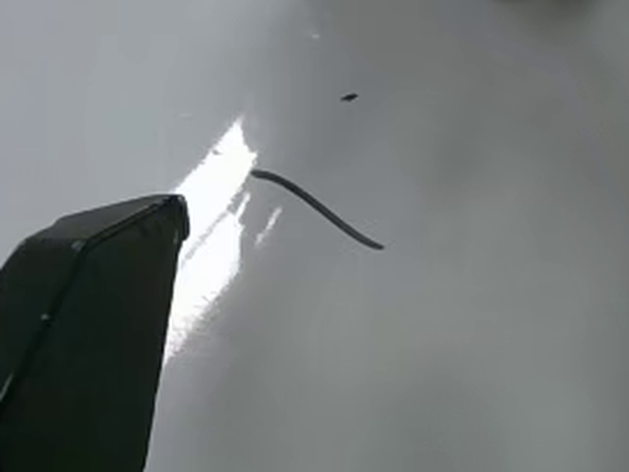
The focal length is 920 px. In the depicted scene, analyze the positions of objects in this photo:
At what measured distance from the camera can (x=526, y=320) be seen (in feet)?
0.685

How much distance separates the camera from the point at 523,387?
20.3cm

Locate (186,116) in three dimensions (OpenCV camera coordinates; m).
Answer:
(-0.028, -0.026, 0.204)

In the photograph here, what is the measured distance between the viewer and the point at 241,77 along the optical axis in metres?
0.211

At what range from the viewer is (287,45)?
217mm

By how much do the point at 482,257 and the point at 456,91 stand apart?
4.3 centimetres

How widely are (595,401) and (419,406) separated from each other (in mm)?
42

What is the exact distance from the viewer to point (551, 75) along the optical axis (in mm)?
233

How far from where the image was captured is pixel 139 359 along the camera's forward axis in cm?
9.2

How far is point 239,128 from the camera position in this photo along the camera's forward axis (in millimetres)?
207

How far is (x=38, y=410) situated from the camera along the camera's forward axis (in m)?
0.070

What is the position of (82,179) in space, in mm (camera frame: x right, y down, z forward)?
(-47, -12, 192)

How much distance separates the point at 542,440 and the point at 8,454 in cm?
15.3

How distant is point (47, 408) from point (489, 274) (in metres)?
0.152

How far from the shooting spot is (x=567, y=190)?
0.223 metres

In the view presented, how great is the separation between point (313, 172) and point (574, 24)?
0.090 metres

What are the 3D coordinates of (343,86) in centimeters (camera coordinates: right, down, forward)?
(0.7, -3.6, 21.7)
